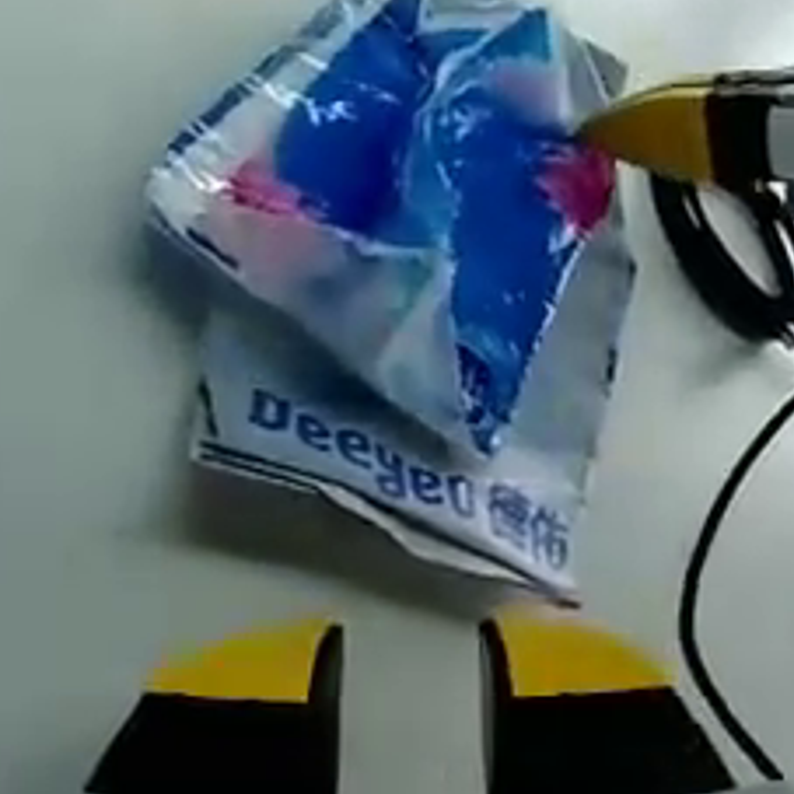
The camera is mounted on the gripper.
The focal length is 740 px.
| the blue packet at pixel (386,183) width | 11.0 cm |
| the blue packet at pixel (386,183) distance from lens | 19.7 cm |
